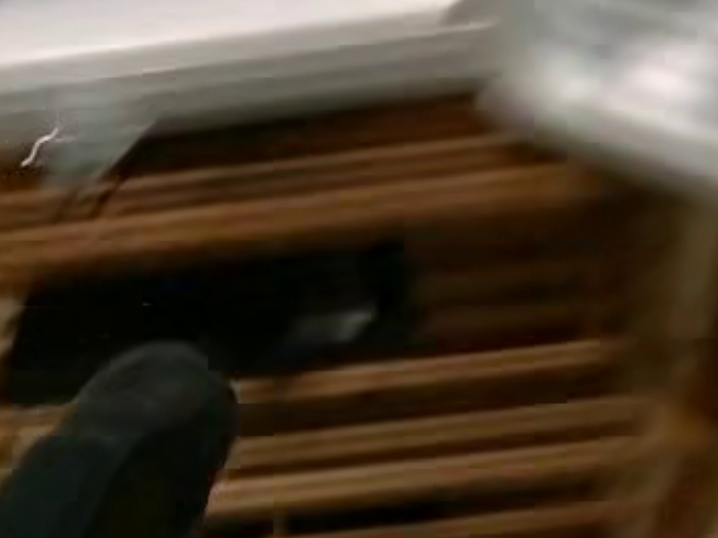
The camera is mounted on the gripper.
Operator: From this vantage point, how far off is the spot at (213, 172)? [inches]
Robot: Roughly 14.7 in
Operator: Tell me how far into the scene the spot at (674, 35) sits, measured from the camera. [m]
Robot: Roughly 0.222 m
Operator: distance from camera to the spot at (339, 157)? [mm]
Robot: Roughly 368 mm
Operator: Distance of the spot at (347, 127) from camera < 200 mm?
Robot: No
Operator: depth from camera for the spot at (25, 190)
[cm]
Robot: Roughly 38.7 cm
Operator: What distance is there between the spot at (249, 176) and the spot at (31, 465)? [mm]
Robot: Roughly 306 mm
